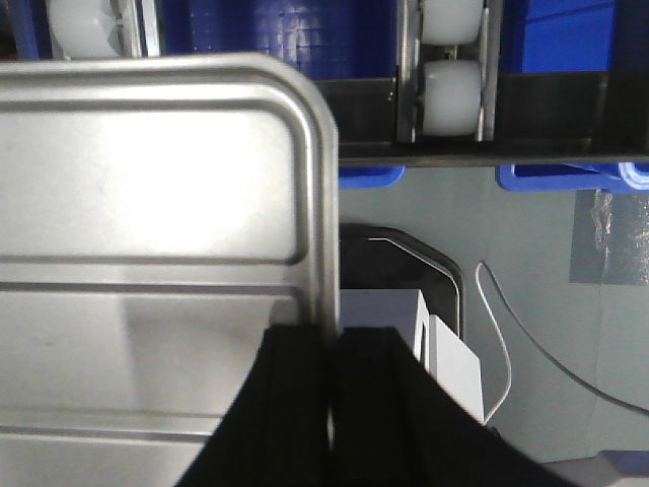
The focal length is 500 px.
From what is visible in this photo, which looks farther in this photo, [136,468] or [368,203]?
[368,203]

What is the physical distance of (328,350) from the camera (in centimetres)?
10.5

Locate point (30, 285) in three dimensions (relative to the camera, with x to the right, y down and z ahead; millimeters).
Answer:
(-82, 16, 140)

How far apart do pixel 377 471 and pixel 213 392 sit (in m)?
0.08

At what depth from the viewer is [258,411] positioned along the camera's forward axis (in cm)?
8.4

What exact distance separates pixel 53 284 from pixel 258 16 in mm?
636

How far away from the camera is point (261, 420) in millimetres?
81

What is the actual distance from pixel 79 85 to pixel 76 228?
0.04 m

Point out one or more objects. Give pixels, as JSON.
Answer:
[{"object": "thin white cable", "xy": [506, 351]}]

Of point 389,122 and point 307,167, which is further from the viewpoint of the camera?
point 389,122

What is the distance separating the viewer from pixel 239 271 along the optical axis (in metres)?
0.13

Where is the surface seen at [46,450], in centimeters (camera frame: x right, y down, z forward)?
(-8.7, 7.0, 15.6)

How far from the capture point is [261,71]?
0.11m

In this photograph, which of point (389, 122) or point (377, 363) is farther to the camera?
point (389, 122)

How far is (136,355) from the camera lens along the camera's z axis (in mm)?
141

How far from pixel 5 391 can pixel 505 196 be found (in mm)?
915

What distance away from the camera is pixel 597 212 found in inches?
37.27

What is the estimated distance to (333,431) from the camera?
3.25 inches
